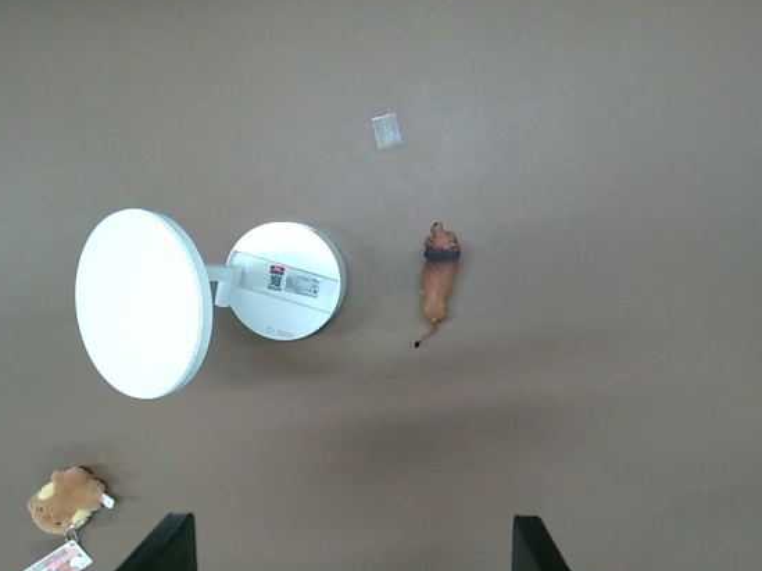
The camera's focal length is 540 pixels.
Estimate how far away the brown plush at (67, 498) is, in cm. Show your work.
Actual span ≈ 7.7 cm
Edge pixels: (41, 529), (90, 474)
Span in the image = √((90 - 41)² + (529 - 474)²) = 74 px
Distance from the camera = focal length · actual span / span in the image = 540 · 7.7 / 74 = 56.2 cm
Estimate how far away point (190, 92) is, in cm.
53.5
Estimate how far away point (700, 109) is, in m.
0.505
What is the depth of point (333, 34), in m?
0.516
